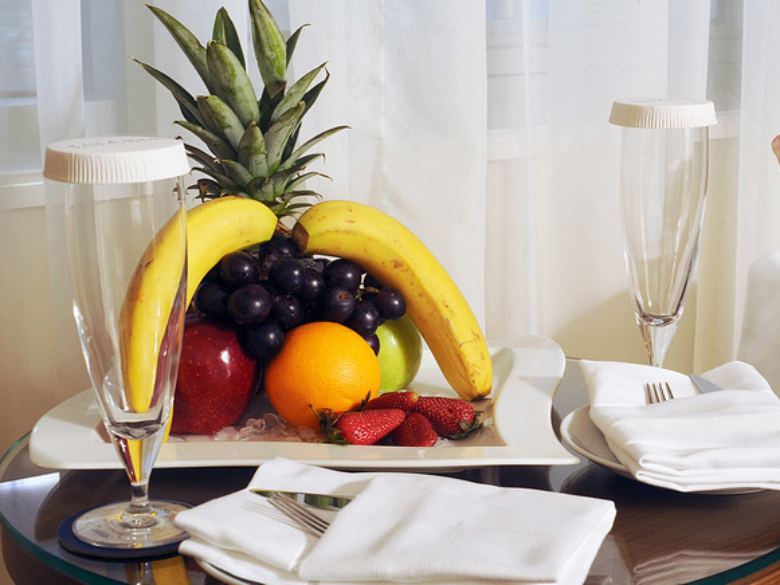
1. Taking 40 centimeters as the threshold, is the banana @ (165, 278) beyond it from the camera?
Yes
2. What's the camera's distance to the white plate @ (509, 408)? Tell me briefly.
That's 112.6 centimeters.
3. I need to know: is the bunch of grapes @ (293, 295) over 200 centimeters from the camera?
No
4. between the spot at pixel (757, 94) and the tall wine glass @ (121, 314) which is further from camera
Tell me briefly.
The spot at pixel (757, 94) is further.
